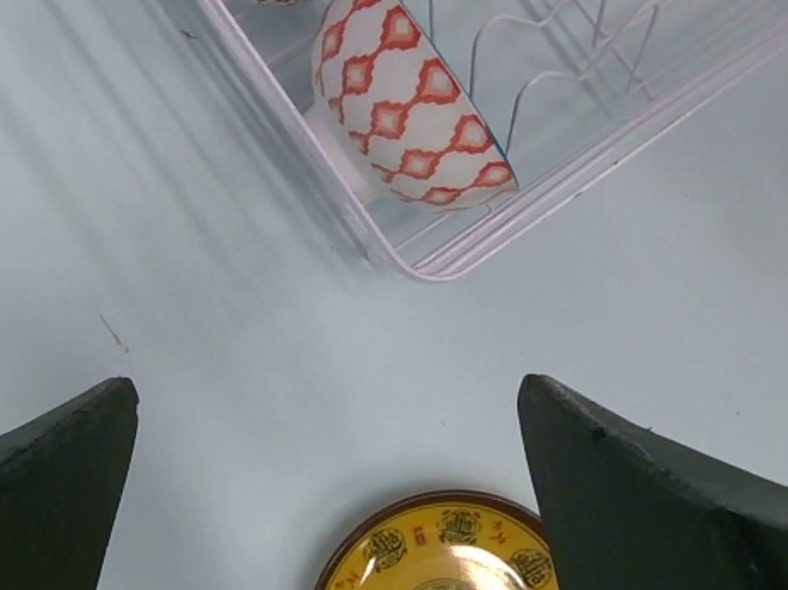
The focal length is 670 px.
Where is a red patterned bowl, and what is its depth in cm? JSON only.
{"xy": [404, 96], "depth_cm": 23.1}
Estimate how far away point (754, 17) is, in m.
0.39
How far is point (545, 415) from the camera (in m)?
0.13
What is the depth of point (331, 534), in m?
0.34
